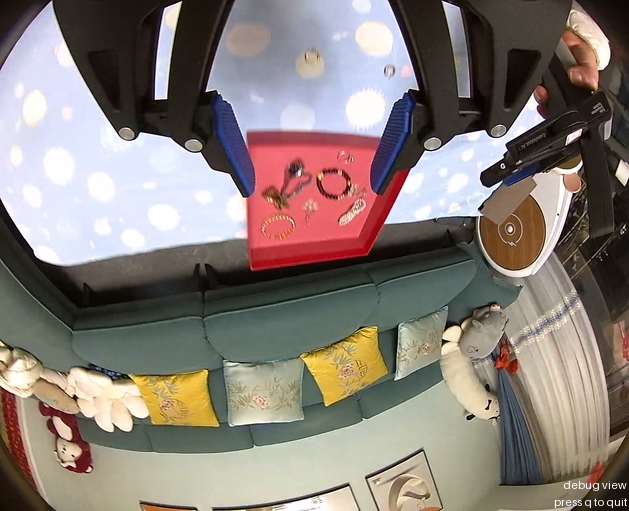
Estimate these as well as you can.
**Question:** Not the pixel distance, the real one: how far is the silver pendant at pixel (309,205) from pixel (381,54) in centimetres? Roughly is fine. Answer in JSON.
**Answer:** {"result_cm": 27}

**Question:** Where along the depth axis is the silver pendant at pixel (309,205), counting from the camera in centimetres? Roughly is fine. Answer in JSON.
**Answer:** {"result_cm": 41}

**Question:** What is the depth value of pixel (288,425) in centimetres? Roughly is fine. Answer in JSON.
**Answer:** {"result_cm": 117}

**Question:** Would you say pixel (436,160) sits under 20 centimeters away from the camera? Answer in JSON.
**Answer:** {"result": false}

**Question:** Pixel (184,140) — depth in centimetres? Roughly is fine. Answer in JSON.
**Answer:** {"result_cm": 7}

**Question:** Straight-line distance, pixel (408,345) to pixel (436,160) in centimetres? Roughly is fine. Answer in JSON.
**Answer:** {"result_cm": 117}

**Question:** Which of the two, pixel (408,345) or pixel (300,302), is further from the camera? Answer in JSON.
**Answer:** {"result": "pixel (408,345)"}

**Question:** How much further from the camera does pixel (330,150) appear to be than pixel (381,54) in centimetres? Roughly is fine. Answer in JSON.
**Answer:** {"result_cm": 11}

